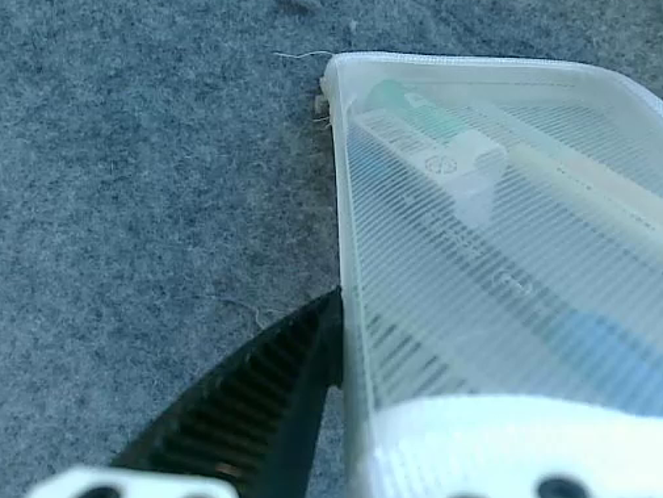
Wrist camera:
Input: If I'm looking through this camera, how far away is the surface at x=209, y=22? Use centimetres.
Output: 25.2 cm
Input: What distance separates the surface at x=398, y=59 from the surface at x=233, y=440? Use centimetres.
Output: 18.3 cm
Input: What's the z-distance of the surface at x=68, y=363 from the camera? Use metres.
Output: 0.258 m
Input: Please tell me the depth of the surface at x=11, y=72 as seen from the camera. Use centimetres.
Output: 25.5 cm
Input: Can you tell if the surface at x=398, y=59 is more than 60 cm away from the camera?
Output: no
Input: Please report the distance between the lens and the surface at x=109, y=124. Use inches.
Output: 10.0 in
